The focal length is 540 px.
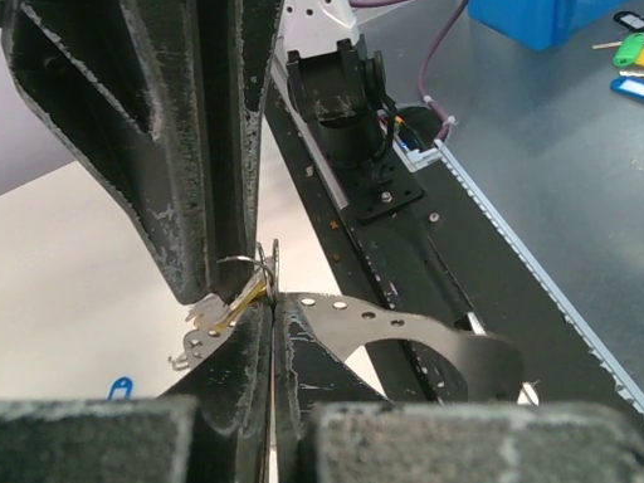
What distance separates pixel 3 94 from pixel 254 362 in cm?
81.6

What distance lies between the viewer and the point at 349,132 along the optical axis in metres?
0.555

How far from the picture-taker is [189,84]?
0.109 metres

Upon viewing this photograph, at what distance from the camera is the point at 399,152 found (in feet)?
1.968

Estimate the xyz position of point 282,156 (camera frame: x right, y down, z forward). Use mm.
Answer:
(-50, -103, 659)

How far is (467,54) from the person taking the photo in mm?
674

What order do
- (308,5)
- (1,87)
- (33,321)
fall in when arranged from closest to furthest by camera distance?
(308,5)
(33,321)
(1,87)

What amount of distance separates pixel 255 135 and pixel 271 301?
42 mm

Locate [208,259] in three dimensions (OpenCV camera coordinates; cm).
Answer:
(-2.6, 0.4, 12.2)

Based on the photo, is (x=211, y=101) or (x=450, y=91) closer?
(x=211, y=101)

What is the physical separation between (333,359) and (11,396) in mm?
562

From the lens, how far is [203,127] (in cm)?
11.4

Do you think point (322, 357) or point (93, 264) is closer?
point (322, 357)

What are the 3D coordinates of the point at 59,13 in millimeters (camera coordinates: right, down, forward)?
(-62, -54, 122)

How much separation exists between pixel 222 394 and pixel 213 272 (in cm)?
4.8

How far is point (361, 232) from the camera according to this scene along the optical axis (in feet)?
1.789

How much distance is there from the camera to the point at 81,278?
0.618 meters

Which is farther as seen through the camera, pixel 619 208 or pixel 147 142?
pixel 619 208

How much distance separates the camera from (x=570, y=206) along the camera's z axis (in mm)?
500

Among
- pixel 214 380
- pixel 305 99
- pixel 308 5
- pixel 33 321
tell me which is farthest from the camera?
pixel 33 321

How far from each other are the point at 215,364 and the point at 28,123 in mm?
830

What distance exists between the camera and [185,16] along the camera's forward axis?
0.344ft

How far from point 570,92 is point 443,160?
15.4 cm
